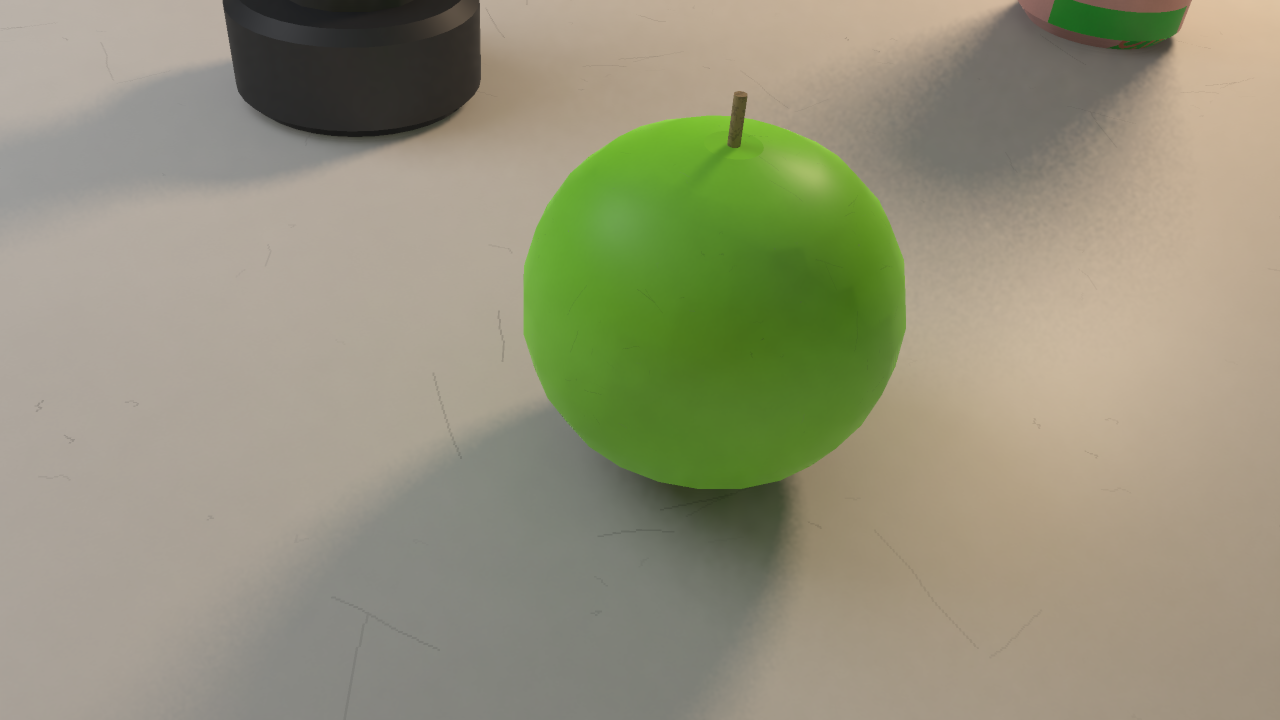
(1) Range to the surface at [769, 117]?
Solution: 37.9 centimeters
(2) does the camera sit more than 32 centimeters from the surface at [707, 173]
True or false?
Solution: false
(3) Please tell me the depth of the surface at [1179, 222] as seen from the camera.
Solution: 34.3 centimeters
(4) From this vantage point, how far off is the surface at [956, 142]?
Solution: 37.5 centimeters
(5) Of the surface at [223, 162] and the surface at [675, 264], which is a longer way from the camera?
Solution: the surface at [223, 162]
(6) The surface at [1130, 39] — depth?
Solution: 44.1 centimeters
